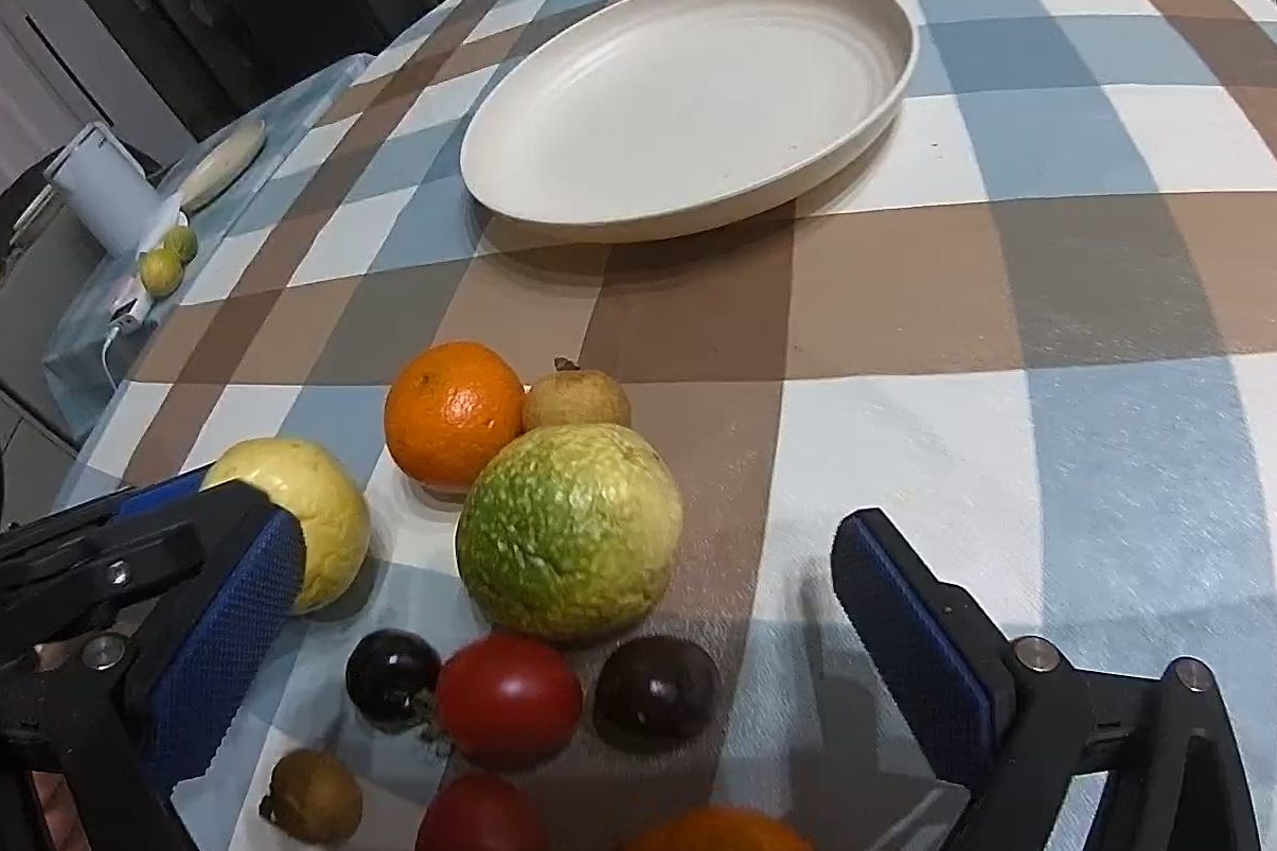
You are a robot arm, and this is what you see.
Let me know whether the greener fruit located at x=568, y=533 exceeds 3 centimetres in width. Yes
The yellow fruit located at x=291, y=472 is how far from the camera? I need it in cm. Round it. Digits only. 15
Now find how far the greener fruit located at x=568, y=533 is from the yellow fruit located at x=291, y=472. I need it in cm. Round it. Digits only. 8
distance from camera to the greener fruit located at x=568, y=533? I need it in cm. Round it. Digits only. 12
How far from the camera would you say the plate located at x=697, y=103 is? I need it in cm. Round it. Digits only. 27
